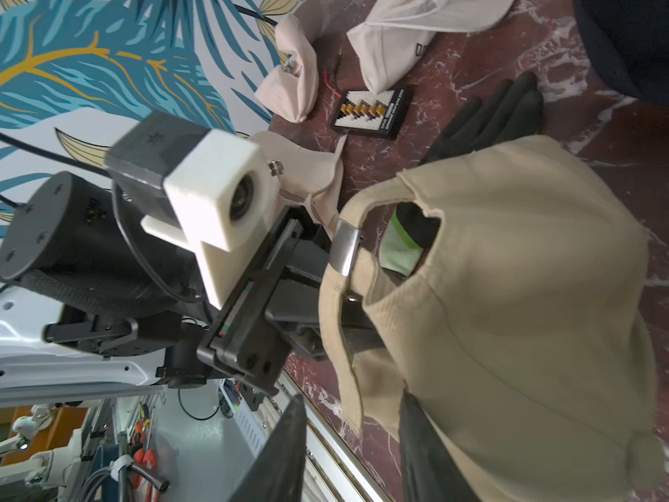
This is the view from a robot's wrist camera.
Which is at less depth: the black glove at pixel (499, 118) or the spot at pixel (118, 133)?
the black glove at pixel (499, 118)
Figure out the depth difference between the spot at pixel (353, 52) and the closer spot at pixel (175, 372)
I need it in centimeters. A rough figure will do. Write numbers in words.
ten centimetres
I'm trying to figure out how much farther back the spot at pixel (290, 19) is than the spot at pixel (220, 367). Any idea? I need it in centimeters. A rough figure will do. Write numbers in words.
thirty-two centimetres
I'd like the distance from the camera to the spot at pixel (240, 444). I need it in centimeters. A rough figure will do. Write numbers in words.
fifty centimetres
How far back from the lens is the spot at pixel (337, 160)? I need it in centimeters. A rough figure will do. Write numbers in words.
forty-six centimetres
